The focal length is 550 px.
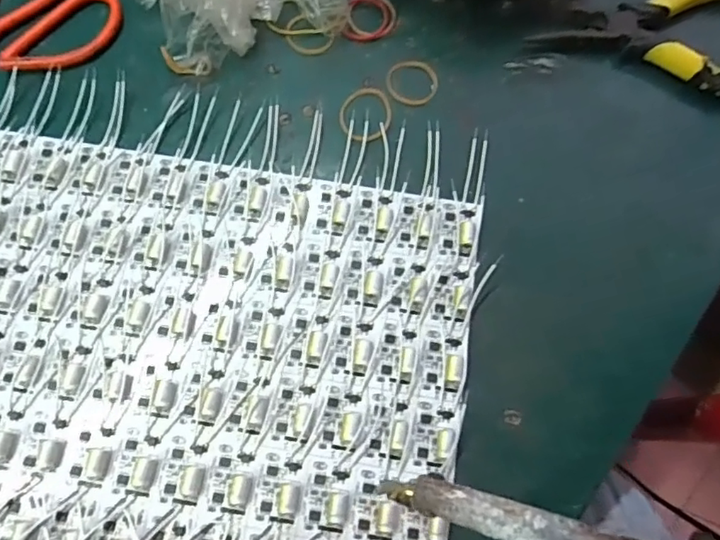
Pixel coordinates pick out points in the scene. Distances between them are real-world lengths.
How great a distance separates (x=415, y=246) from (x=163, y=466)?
16.2 cm

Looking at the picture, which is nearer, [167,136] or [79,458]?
[79,458]

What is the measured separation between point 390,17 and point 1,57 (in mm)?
223

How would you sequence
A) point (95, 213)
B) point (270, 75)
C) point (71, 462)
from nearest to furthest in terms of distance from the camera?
point (71, 462) → point (95, 213) → point (270, 75)

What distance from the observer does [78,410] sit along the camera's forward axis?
0.852ft

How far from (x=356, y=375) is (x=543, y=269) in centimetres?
11.3

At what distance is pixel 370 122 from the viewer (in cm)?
30.2

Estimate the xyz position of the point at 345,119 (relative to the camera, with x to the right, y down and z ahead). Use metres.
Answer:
(-0.008, -0.084, 0.307)

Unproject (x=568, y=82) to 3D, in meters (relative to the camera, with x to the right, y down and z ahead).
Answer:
(0.122, -0.109, 0.323)

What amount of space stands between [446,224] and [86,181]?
19.4 cm

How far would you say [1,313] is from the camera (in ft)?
0.88

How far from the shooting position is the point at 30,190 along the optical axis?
0.29 metres

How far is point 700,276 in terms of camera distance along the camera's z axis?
29.6 centimetres

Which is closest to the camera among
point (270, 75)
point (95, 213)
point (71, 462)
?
point (71, 462)

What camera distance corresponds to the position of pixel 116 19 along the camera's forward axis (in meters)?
0.32

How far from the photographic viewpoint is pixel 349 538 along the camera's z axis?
0.25 m

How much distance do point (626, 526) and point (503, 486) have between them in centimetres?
17.5

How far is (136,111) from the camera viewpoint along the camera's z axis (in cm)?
30.6

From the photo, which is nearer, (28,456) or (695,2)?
(28,456)

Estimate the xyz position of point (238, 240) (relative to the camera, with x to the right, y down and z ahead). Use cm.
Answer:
(-6.3, -1.5, 28.5)

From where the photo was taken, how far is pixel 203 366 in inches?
10.54

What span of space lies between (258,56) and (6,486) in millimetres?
255

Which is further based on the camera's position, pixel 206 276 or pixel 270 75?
pixel 270 75
